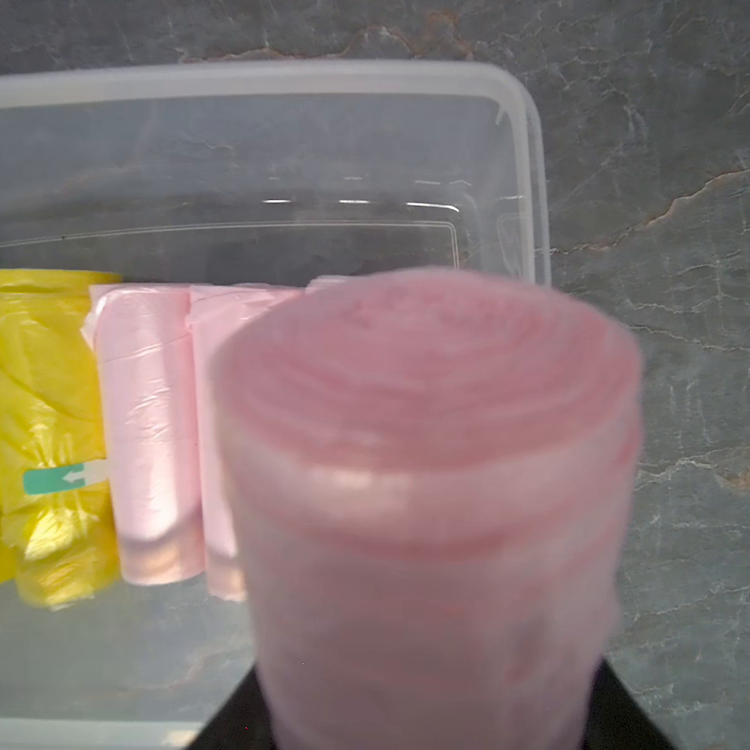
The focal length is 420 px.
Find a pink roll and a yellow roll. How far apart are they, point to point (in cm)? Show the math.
Pink roll: pixel (137, 334), depth ≈ 16.8 cm
Yellow roll: pixel (29, 308), depth ≈ 16.8 cm
Offset in the image plane ≈ 4.5 cm
Depth offset = 16.8 - 16.8 = 0.0 cm
Straight-line distance = √(offset in the image plane² + depth offset²) = √(4.5² + 0.0²) = 4.5 cm
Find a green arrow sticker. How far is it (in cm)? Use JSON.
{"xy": [62, 477], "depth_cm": 17.5}
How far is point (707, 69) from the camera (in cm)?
19.0
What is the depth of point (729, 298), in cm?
20.3
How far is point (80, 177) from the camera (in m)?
0.21
